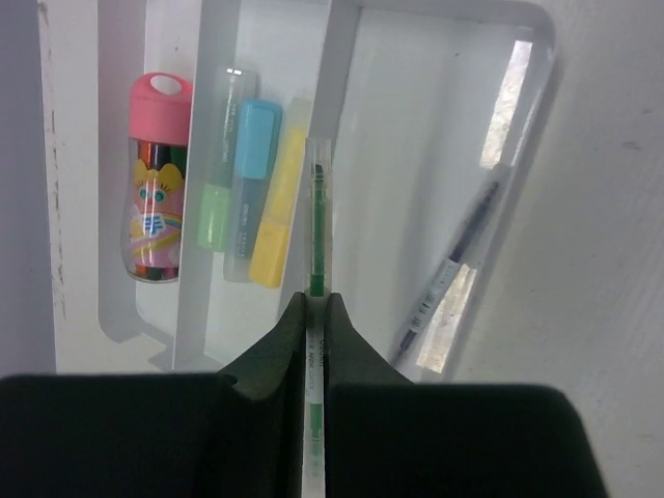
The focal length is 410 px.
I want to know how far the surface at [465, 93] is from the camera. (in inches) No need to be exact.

Roughly 8 inches.

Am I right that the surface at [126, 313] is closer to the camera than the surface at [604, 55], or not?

No.

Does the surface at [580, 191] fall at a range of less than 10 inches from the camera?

Yes.

